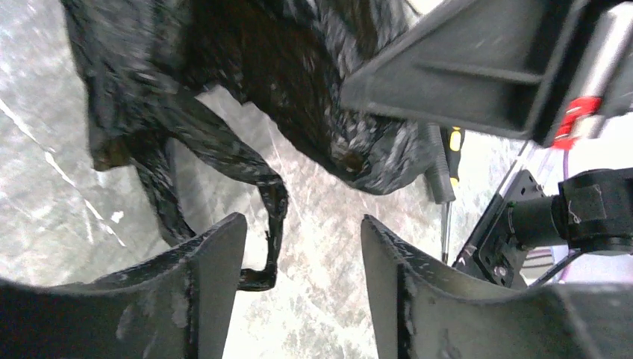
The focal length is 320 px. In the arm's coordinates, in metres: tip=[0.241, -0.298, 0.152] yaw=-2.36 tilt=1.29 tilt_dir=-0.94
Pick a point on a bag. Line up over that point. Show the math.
Bag: pixel (293, 63)
Where the gripper would land: (229, 255)
Error right in the image: about -0.012 m (as if seen from straight overhead; perspective puts the point's pixel right of the landing spot)
Error up in the image: about 0.077 m
Image right, in the arm's axes = (cos(yaw), sin(yaw)) = (cos(-2.36), sin(-2.36)) = (-0.710, -0.704)
Image up, in the arm's axes = (-sin(yaw), cos(yaw)) = (0.704, -0.710)
Move = error right * image right + error up * image up = -0.012 * (-0.710, -0.704) + 0.077 * (0.704, -0.710) = (0.063, -0.046) m
New position = tip + move = (0.241, -0.298) + (0.063, -0.046) = (0.304, -0.344) m
Distance to move = sqrt(0.063^2 + (-0.046)^2) = 0.078 m
Lined up before the move (within 0.02 m)? 0.078 >= 0.02, so no
